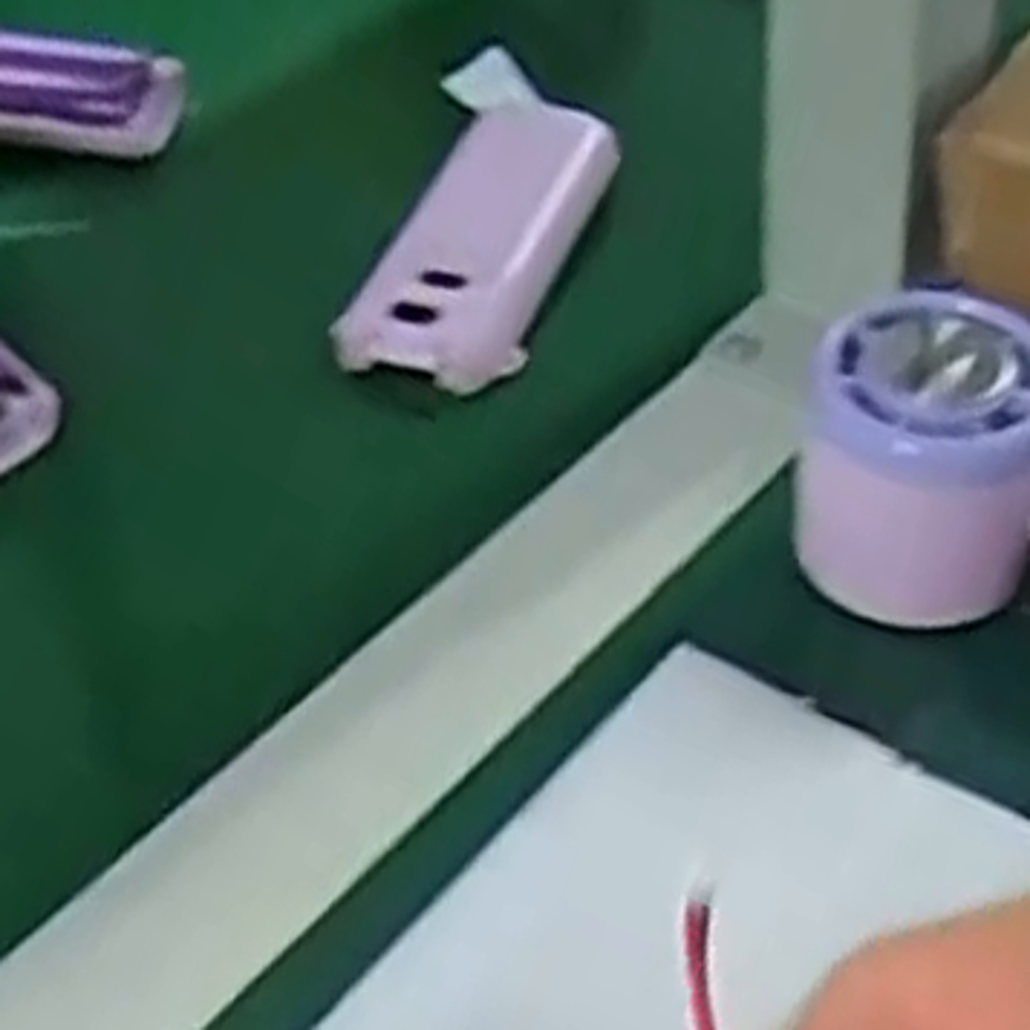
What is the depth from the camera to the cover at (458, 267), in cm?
54.0
